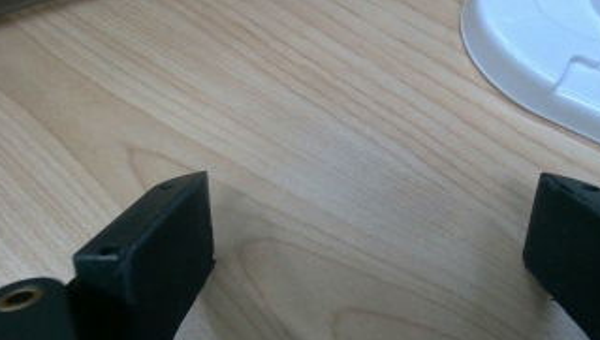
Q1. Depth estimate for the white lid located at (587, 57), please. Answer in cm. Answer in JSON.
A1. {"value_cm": 11.2}

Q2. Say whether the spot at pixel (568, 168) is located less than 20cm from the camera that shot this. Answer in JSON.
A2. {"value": true}

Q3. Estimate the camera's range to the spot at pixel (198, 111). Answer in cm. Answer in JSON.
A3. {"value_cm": 12.9}

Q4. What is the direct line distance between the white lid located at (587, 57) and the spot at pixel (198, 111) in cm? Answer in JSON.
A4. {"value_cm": 11.6}

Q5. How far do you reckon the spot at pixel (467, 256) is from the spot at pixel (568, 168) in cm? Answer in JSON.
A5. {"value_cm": 4.0}

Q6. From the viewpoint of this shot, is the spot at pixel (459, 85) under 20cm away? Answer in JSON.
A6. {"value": true}

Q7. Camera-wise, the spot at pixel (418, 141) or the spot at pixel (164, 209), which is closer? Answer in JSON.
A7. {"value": "spot at pixel (164, 209)"}

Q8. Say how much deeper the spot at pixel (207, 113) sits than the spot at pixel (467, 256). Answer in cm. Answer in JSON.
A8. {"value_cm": 2.9}

